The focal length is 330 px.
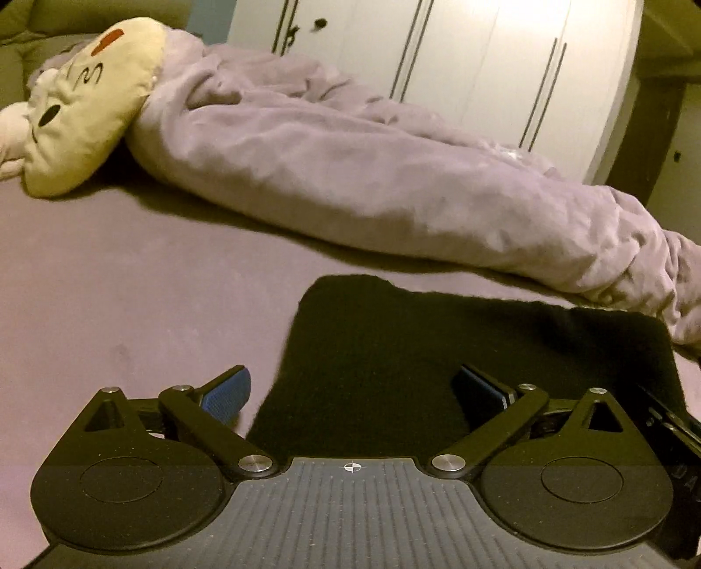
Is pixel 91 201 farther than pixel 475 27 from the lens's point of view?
No

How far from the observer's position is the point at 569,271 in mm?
330

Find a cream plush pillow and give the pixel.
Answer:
(87,109)

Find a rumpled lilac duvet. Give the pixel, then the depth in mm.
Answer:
(350,175), 295 mm

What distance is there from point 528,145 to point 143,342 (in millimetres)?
2010

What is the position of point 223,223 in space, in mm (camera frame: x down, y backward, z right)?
(-65, -305, -127)

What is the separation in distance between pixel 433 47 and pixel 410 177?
1724mm

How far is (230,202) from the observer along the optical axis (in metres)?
0.301

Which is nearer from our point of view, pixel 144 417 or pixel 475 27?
pixel 144 417

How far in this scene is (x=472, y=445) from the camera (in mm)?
68

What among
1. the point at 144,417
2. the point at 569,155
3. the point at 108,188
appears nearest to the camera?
the point at 144,417

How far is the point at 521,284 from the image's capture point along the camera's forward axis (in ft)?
1.141

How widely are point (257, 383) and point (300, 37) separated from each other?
2.121 metres

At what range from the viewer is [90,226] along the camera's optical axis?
0.247 metres

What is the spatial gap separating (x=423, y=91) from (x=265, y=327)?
6.087 ft

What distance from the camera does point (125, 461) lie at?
0.168ft

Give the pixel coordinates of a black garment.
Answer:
[460, 359]

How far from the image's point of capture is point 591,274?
33.1 centimetres

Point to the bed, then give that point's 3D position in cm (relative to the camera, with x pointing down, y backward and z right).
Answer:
(131, 297), at (0.6, -19.5, -15.6)

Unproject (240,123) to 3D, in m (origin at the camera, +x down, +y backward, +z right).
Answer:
(-0.176, -0.301, -0.117)

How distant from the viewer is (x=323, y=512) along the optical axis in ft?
0.157
